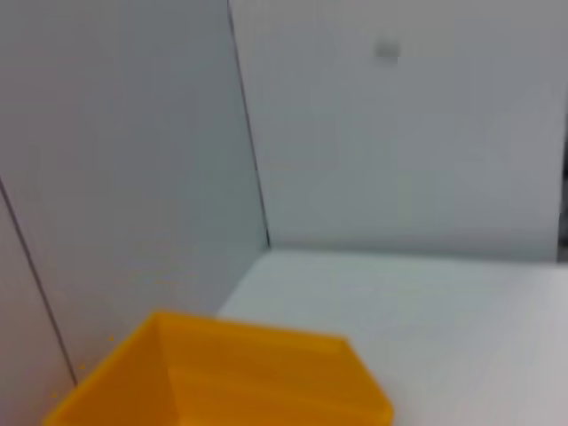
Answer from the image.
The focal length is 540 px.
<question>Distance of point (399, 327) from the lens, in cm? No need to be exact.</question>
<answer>60 centimeters</answer>
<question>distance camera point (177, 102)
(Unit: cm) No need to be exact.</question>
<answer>60 centimeters</answer>
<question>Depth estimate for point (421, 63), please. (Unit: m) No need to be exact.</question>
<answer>0.65 meters</answer>
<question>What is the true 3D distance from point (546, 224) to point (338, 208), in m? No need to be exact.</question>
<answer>0.27 meters</answer>
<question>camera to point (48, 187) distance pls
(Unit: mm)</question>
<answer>439 millimeters</answer>
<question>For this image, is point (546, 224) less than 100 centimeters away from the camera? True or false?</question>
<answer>true</answer>
